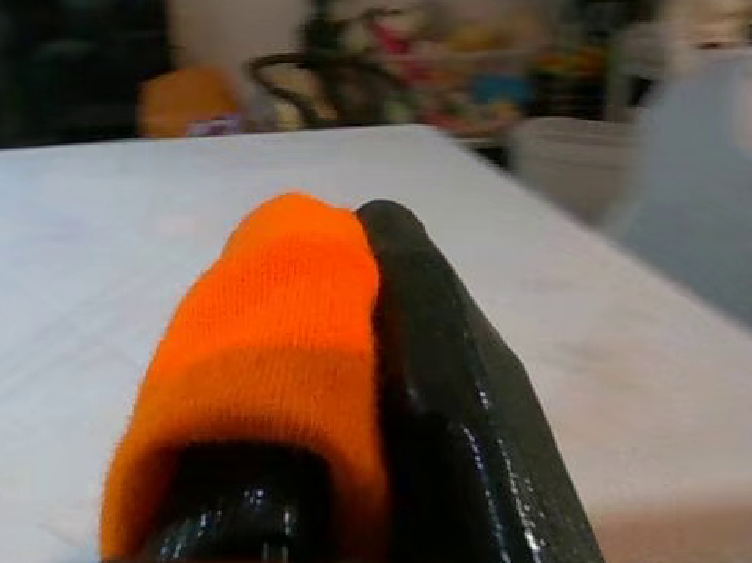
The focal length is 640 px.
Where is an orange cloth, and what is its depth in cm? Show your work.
Location: (263, 360)
Edge pixels: (145, 377), (375, 377)
Size in pixels = 375 - 145 = 230 px
Physical size: about 2.3 cm
Depth = focal length * physical size / size in pixels = 640 * 2.3 / 230 = 6.4 cm
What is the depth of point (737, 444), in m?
0.298
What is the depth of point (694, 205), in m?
0.896
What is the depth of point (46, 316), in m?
0.431
